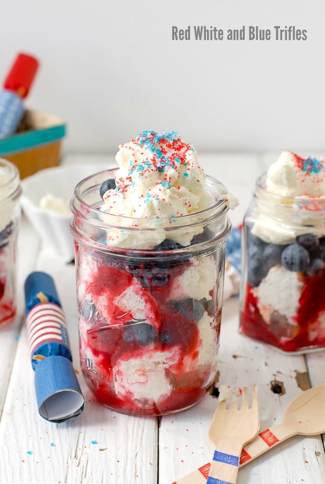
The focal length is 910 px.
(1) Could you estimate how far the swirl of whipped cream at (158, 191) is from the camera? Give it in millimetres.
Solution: 460 millimetres
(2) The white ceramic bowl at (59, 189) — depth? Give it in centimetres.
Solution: 74.6 centimetres
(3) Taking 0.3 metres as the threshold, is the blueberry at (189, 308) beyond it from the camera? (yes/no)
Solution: yes
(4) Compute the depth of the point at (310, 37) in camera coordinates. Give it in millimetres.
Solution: 812 millimetres
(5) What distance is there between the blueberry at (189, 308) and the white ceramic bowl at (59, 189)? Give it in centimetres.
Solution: 29.8 centimetres
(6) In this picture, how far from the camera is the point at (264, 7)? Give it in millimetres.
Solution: 795 millimetres
